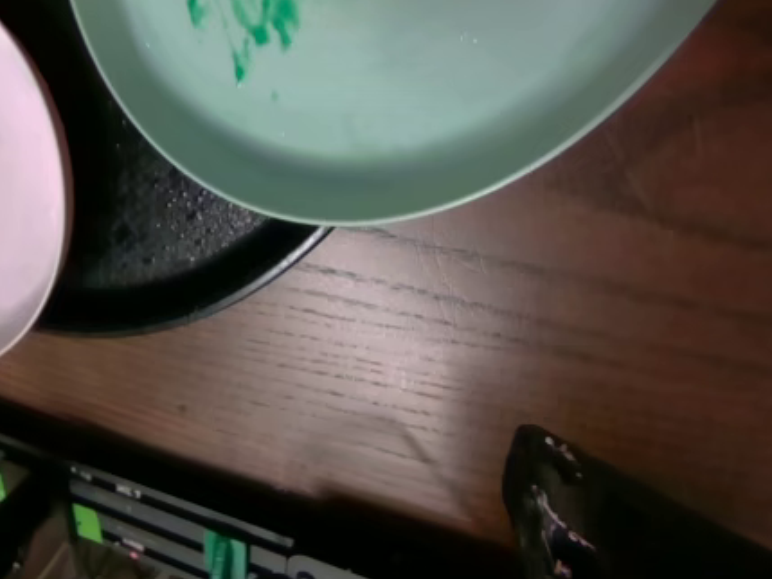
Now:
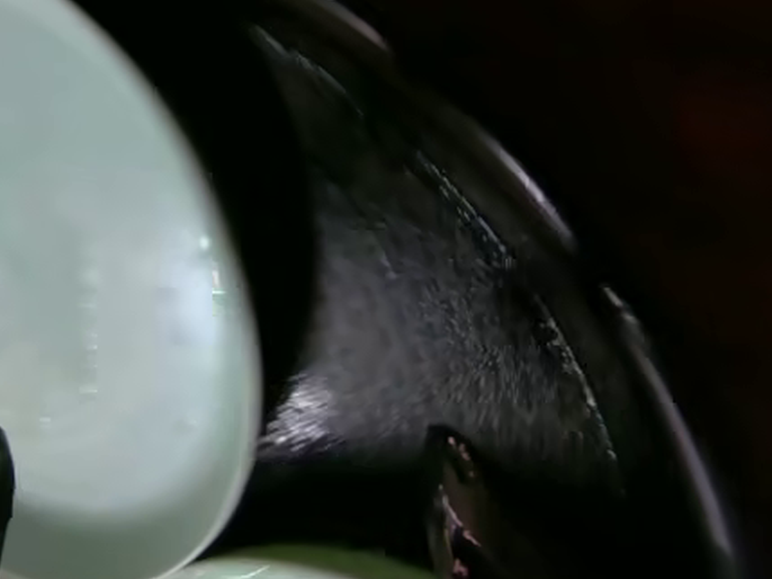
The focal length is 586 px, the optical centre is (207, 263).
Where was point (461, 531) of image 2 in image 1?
on the gripper
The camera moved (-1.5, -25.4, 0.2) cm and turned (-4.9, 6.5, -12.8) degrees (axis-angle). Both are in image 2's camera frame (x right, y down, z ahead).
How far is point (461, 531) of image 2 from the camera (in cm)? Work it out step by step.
Same point in image 1: it moves with the camera, so can't triangulate
Estimated depth ≈ 8.4 cm
